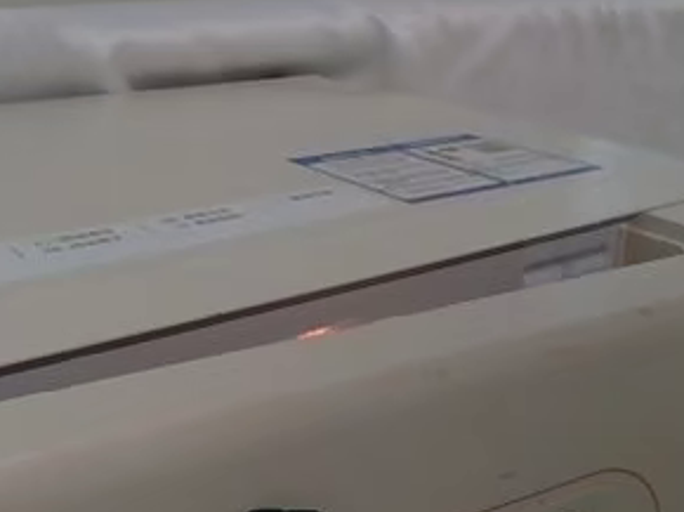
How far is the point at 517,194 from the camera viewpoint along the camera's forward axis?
305mm

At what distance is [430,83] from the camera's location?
60.6 cm

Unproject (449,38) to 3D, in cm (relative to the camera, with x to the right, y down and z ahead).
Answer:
(6.8, -14.0, 60.7)

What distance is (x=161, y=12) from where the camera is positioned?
49.0 centimetres

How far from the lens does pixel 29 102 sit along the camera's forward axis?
440 millimetres

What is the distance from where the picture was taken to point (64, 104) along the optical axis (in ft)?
1.42

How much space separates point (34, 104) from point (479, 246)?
0.26 metres

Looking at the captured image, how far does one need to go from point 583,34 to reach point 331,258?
0.52 metres

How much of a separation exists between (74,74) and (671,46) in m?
0.52

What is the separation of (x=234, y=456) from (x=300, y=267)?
0.228 ft

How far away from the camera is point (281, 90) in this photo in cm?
48.5

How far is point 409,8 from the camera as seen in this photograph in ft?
1.93

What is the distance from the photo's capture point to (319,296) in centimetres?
21.7

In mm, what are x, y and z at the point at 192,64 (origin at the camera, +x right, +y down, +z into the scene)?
(-80, -102, 491)

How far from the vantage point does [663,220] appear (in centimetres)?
28.8

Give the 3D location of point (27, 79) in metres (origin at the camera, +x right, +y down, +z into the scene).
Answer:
(-0.153, -0.086, 0.437)
